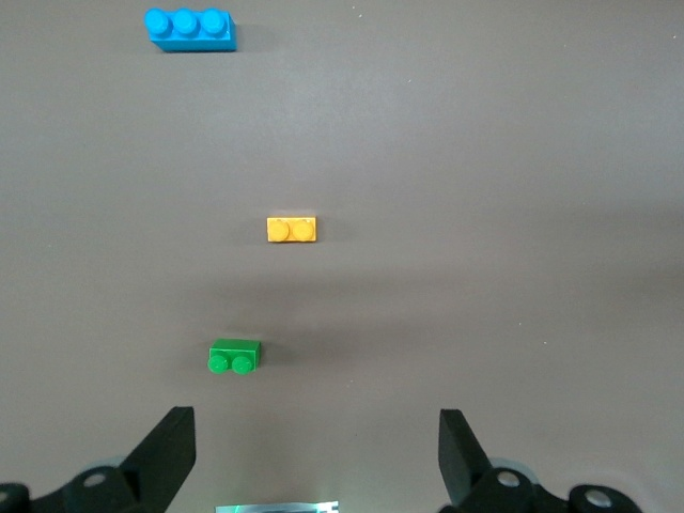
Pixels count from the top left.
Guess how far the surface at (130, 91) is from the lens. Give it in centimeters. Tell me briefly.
The surface at (130, 91) sits 53.2 centimeters from the camera.

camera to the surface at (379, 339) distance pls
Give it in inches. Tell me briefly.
The z-distance from the camera to the surface at (379, 339) is 24.2 inches.

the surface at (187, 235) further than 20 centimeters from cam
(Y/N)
Y

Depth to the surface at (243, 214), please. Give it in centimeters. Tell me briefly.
The camera is separated from the surface at (243, 214) by 57.0 centimeters.

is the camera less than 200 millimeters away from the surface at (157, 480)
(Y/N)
Y

